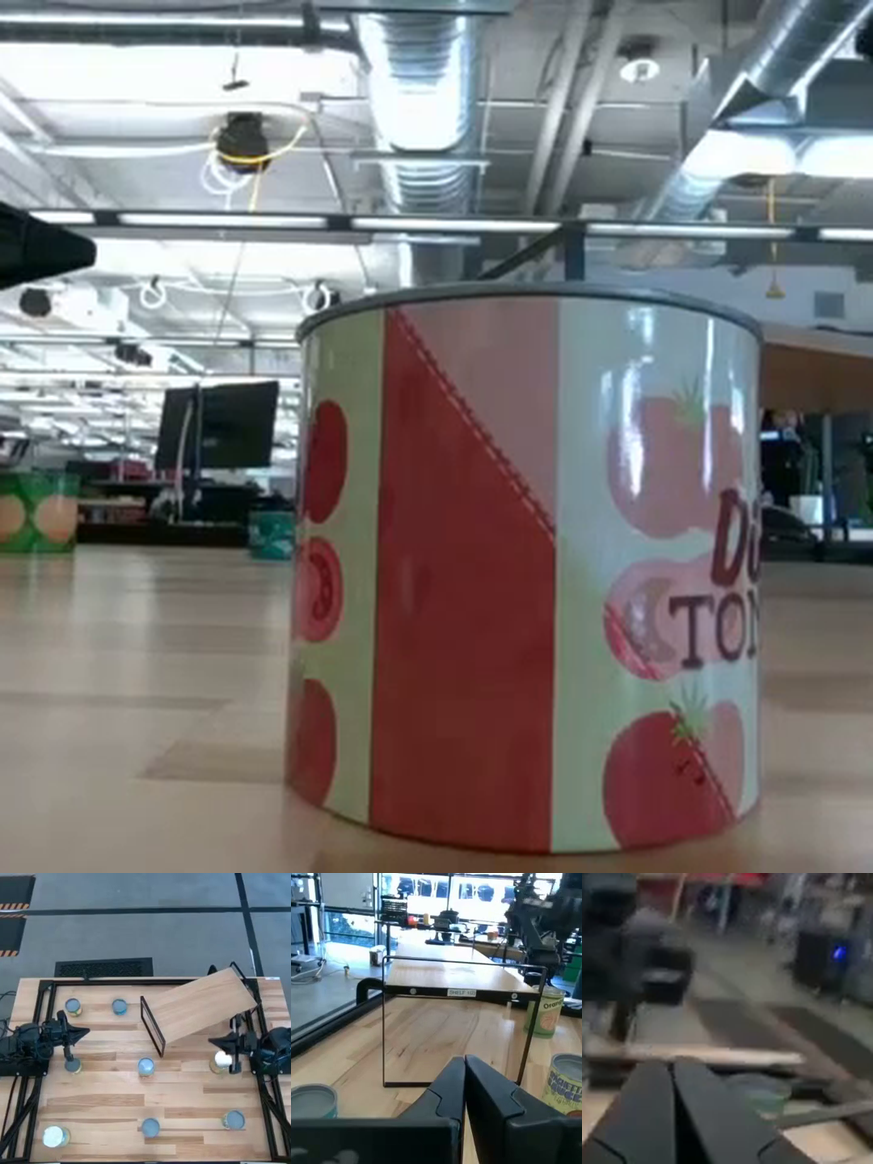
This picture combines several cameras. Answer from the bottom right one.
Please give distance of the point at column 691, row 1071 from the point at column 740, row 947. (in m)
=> ~5.12 m
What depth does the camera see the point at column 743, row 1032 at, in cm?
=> ~372 cm
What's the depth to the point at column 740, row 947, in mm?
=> ~5188 mm
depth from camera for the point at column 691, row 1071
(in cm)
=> ~10 cm
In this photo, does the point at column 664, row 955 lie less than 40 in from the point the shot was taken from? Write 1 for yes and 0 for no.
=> 1
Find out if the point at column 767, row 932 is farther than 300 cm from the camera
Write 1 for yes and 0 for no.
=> 1
